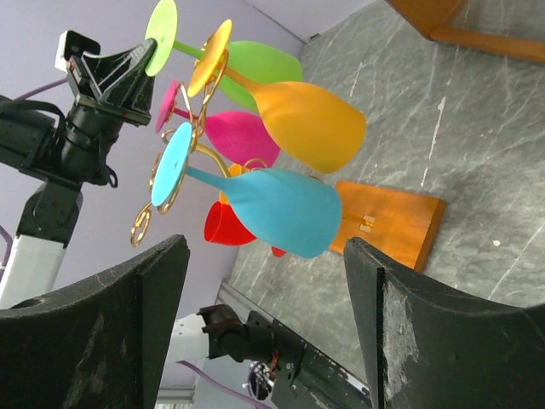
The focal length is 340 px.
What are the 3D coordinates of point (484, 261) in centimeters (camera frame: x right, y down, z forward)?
(23.6, 6.8, 38.1)

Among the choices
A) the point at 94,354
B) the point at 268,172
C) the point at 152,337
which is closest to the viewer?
the point at 94,354

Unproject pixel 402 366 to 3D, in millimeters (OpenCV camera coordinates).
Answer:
(31, 41, 82)

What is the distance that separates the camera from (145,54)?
0.34 metres

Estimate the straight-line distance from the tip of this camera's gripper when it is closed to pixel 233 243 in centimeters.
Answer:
52.4

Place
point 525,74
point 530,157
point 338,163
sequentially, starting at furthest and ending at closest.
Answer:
point 525,74 > point 530,157 > point 338,163

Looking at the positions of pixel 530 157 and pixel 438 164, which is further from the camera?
pixel 438 164

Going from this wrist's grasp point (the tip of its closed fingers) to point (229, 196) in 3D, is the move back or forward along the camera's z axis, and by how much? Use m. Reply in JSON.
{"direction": "forward", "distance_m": 0.158}

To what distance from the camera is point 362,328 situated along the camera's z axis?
4.70 inches

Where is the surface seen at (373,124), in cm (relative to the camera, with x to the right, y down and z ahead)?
(17.2, -14.1, 60.9)

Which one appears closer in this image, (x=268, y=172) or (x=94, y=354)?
(x=94, y=354)

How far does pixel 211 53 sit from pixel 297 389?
521mm

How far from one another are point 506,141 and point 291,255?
16.73 inches

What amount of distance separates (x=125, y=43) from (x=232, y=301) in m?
0.65

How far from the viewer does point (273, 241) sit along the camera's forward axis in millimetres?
326

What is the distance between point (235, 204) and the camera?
30.9 cm

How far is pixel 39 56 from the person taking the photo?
2.205 ft

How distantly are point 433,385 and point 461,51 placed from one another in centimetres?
56.0

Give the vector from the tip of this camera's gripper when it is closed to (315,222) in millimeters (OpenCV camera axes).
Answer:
(38, 3, 170)

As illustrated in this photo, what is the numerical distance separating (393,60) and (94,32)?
62.9 centimetres

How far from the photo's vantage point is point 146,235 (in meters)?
0.80

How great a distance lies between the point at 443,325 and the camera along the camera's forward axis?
0.06 metres

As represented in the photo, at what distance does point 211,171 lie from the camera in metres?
0.86

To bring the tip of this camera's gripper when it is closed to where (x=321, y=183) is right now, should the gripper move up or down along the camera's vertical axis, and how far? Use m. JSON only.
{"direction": "up", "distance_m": 0.035}

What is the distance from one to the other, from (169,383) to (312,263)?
1.729ft

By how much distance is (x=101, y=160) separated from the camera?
16.35 inches

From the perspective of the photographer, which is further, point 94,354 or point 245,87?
point 245,87
